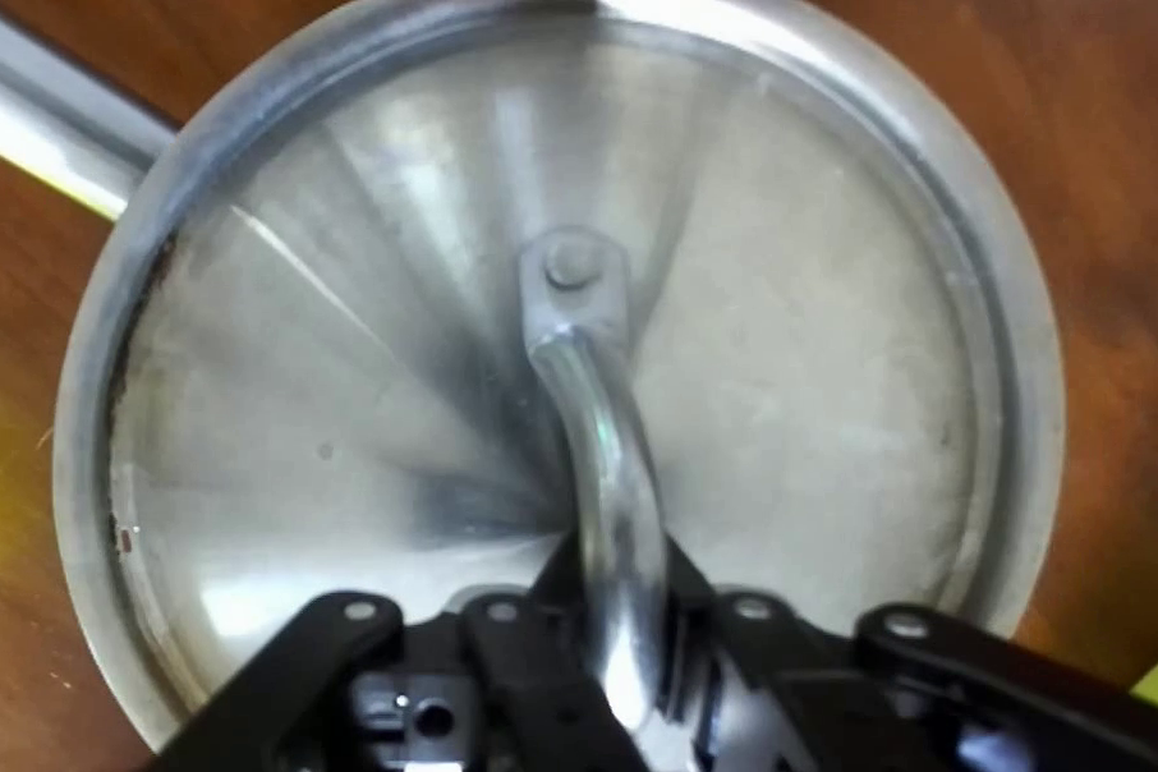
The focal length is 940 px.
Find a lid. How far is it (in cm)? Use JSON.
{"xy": [307, 430], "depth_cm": 17.3}
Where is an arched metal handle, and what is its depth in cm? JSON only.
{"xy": [573, 263], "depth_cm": 16.3}
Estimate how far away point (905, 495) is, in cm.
18.0
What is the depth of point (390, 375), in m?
0.170
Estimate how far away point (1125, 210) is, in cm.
26.1
